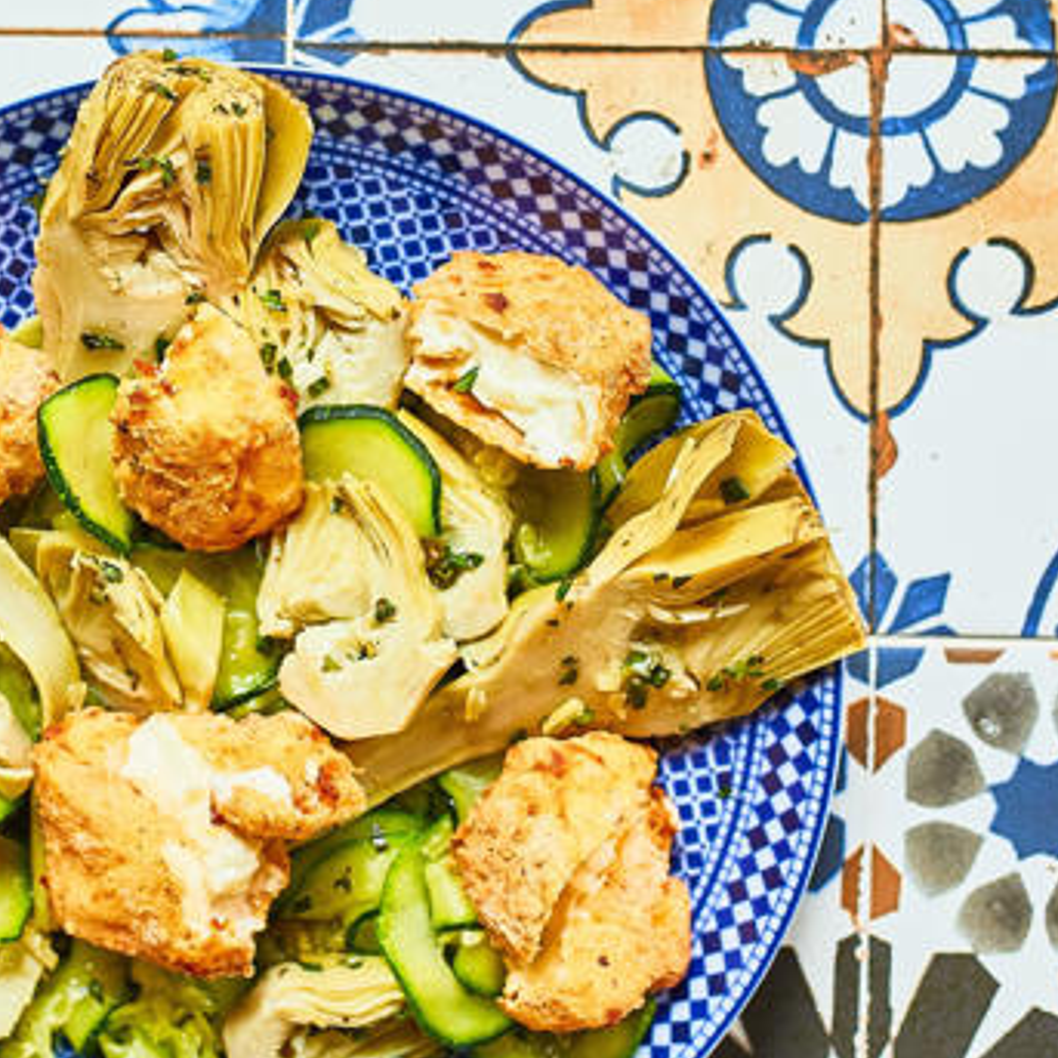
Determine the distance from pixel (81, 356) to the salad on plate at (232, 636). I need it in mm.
69
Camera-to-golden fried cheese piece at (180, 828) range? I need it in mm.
588
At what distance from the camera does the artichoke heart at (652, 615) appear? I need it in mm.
607
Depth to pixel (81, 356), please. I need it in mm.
614
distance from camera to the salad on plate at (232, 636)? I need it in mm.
616
